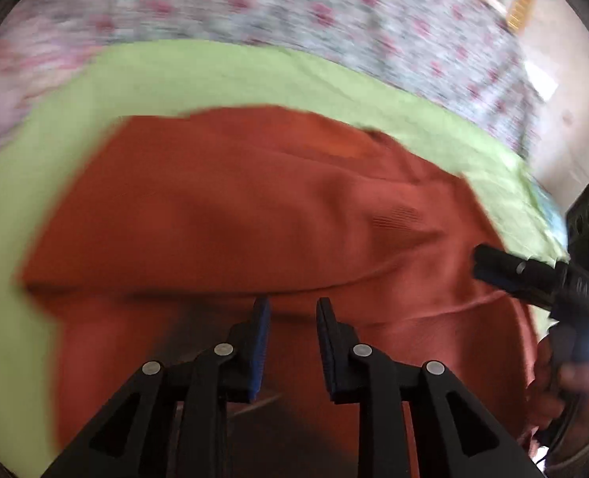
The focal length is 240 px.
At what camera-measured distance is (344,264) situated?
0.161 m

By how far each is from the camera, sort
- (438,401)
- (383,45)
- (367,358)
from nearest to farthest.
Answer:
(438,401) → (367,358) → (383,45)

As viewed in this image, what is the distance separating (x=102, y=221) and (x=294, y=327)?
14.4 centimetres

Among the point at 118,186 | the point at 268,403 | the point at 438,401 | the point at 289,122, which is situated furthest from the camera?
the point at 289,122

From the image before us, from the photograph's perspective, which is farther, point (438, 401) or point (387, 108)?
point (387, 108)

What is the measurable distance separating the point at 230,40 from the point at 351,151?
1.084 feet

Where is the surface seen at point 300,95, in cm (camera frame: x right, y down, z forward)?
(1.0, -21.5, 32.0)

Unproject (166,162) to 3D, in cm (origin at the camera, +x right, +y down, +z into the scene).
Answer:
(-10.1, -6.0, 16.6)

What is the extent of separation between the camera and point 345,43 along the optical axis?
1.139 feet

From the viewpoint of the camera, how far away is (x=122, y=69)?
0.252 meters

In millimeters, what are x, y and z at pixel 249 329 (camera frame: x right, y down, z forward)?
(-17, 35, 88)

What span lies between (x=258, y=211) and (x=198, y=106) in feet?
0.674

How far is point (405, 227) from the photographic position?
19.0cm

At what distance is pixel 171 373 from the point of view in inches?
2.62

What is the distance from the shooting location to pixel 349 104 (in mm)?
349

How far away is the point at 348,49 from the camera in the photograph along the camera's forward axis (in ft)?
1.175

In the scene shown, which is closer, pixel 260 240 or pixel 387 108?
pixel 260 240

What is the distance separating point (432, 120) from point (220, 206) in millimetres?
488

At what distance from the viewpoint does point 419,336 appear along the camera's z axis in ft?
0.522

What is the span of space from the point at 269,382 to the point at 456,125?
622 millimetres

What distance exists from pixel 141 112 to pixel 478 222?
46.1 cm

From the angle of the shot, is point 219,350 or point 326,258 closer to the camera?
point 219,350

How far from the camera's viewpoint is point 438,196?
10.58 inches
